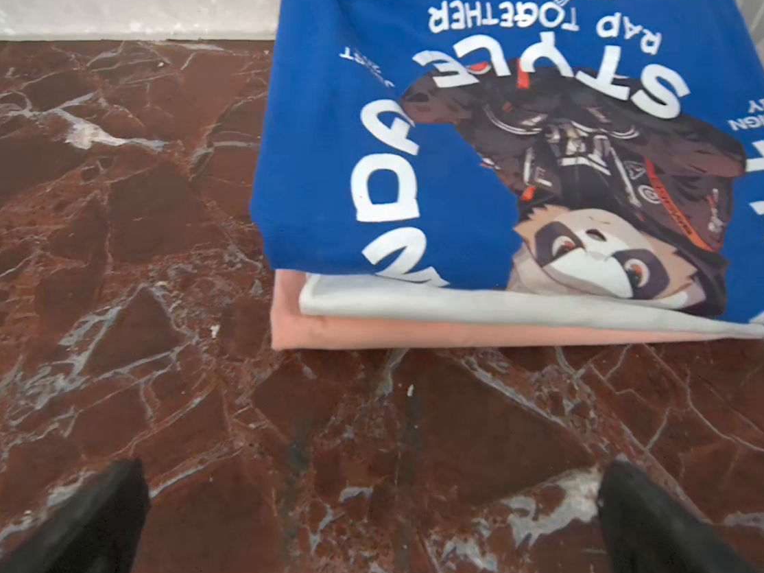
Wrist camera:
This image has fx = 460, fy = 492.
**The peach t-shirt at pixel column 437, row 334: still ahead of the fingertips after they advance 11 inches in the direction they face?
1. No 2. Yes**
1

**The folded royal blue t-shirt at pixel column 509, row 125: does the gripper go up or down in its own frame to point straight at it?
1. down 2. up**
2

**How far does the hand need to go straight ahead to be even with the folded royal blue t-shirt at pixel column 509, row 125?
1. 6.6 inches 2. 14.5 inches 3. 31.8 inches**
1

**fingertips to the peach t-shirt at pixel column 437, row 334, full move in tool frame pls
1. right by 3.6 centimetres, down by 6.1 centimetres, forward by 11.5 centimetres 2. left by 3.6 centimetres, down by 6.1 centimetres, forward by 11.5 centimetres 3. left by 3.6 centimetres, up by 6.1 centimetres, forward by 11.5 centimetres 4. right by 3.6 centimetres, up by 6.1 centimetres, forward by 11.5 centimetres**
1

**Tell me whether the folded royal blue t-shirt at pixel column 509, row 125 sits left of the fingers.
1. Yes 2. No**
2

